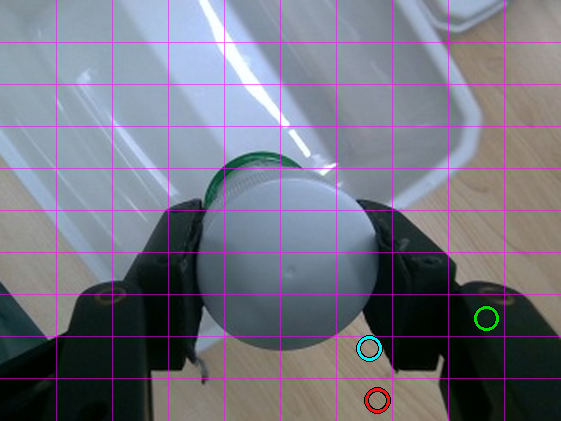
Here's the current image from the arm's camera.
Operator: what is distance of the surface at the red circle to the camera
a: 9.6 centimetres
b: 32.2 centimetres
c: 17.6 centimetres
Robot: b
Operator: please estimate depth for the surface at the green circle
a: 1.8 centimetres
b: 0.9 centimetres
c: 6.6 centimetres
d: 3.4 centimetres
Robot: c
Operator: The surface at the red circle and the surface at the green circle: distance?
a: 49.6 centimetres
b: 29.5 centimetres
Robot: b
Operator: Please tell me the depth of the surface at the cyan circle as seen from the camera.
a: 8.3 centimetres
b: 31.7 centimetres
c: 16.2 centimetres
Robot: b
